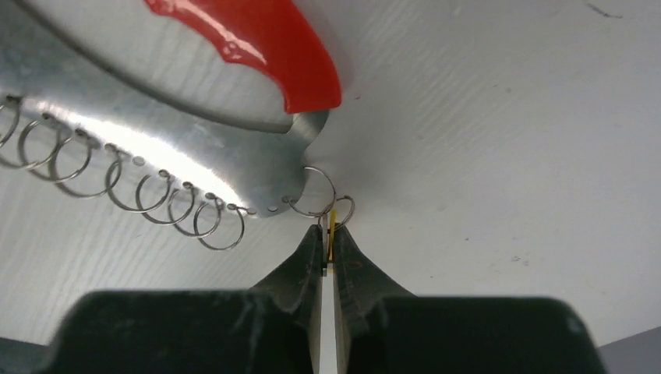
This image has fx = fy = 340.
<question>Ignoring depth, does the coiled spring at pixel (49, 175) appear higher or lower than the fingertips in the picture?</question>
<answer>Higher.</answer>
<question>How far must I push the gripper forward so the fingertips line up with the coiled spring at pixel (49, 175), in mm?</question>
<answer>17 millimetres.</answer>
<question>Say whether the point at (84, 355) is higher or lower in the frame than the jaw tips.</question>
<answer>Lower.</answer>
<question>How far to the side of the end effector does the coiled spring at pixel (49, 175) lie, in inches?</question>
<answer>Left: 4.9 inches.</answer>
